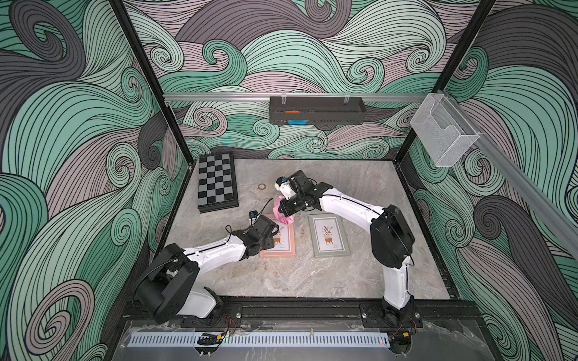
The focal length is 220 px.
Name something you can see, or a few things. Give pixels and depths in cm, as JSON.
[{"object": "black white chessboard", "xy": [217, 187], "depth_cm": 106.7}, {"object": "white slotted cable duct", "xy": [184, 339], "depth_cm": 71.1}]
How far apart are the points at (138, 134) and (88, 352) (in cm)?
69.9
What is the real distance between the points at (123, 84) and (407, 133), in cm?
126.8
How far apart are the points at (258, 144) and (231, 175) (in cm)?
21.9
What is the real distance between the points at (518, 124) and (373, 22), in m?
0.556
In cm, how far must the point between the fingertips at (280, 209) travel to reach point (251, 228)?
21.9
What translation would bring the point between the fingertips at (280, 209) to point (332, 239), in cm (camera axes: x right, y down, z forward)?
22.1, 12.9, 1.7
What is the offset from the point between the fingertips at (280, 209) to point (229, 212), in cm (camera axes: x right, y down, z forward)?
-23.6, 3.0, 11.2
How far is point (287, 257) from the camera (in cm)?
88.4
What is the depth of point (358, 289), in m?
0.810
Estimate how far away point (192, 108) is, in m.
1.031
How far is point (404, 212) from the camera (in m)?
1.027
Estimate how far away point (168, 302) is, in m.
0.416
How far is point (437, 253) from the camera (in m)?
0.941
